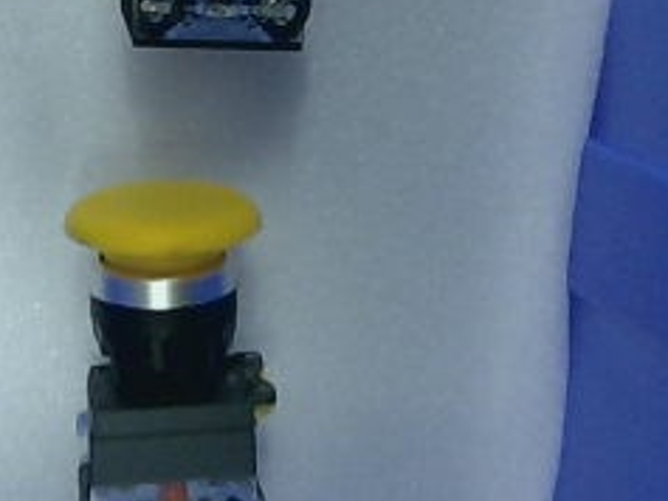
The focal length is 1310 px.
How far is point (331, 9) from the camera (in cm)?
27.1
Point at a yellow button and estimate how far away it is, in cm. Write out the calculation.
Location: (162, 229)
Endpoints: (66, 229), (257, 229)
Size in pixels = 257 - 66 = 191 px
Real size ~ 3.7 cm
Distance from the camera = focal length * real size / size in pixels = 1310 * 3.7 / 191 = 25.4 cm
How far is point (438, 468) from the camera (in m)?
0.29
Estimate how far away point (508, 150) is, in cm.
27.7
